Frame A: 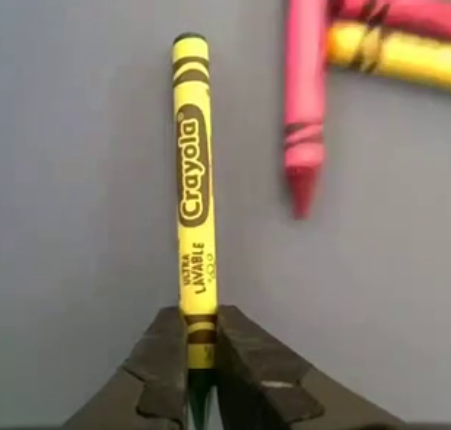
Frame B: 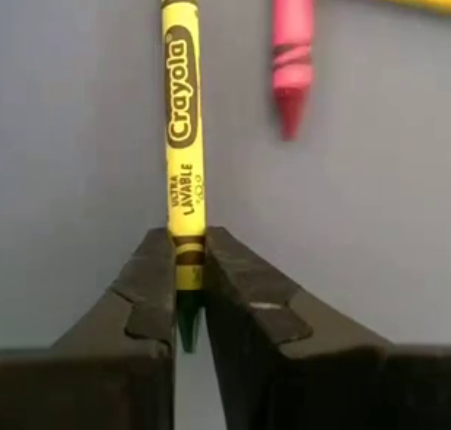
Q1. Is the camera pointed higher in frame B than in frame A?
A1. no

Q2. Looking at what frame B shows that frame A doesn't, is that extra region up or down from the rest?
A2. down

